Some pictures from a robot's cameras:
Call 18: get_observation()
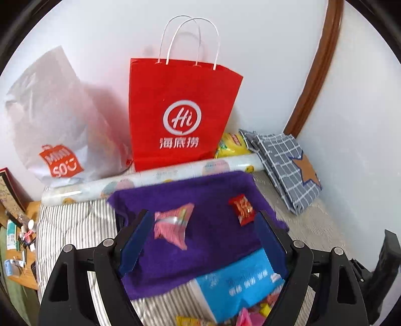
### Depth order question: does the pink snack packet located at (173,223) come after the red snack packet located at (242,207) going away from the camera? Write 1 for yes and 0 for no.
0

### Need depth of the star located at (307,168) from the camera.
20.5 inches

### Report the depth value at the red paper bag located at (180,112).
12.1 inches

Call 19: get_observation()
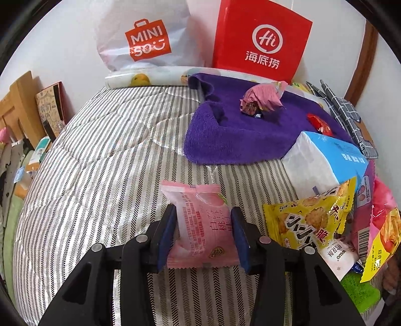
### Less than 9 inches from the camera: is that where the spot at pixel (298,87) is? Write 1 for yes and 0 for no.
0

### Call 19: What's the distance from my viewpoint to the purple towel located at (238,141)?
5.9 inches

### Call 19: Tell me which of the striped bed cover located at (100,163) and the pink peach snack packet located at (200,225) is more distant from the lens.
The striped bed cover

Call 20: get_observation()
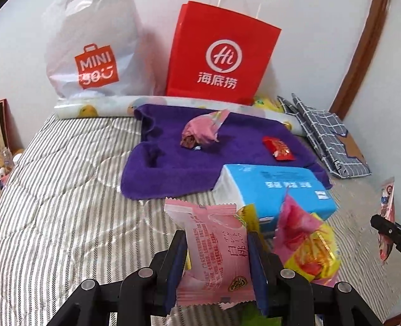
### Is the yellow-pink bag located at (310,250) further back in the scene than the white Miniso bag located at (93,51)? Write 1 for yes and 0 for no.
0

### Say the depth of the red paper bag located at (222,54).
16.0 inches

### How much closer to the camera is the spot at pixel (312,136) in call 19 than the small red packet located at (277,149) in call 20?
9.6 inches

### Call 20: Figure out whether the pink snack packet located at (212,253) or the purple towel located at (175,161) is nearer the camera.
The pink snack packet

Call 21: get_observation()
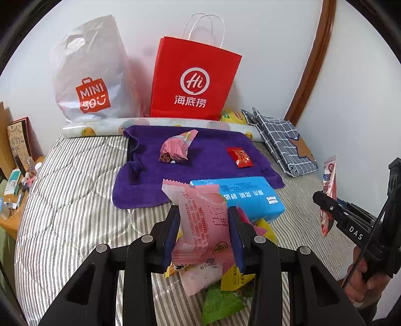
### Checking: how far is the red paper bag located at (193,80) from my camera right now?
15.1 inches

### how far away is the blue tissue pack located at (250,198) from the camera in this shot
9.3 inches

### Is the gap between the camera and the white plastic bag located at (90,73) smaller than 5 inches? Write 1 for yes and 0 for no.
0

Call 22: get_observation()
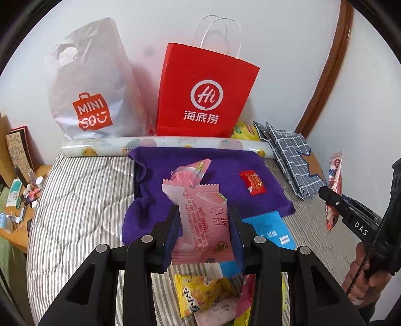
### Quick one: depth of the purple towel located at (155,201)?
11.1 inches

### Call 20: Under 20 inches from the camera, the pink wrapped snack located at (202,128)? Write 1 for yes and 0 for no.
1

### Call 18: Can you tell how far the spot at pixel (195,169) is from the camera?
14.8 inches

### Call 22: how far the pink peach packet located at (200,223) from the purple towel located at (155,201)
7.8 inches

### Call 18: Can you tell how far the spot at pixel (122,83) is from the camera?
11.6 inches

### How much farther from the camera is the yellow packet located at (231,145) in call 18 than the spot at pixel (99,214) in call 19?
14.8 inches

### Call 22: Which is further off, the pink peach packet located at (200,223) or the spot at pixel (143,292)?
The pink peach packet located at (200,223)

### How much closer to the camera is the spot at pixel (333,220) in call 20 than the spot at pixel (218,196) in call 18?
4.0 inches

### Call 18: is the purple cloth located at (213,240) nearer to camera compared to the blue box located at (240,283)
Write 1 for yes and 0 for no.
0

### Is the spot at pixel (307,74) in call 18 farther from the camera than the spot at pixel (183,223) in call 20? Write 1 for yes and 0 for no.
1

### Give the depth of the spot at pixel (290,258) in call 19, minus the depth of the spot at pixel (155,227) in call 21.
-0.9 inches

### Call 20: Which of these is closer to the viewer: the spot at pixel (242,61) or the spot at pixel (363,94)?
The spot at pixel (242,61)

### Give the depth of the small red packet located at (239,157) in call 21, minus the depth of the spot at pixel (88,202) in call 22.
6.0 inches

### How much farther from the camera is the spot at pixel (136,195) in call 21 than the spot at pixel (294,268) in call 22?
6.4 inches

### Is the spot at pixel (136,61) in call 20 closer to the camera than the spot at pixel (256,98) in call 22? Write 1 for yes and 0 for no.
1

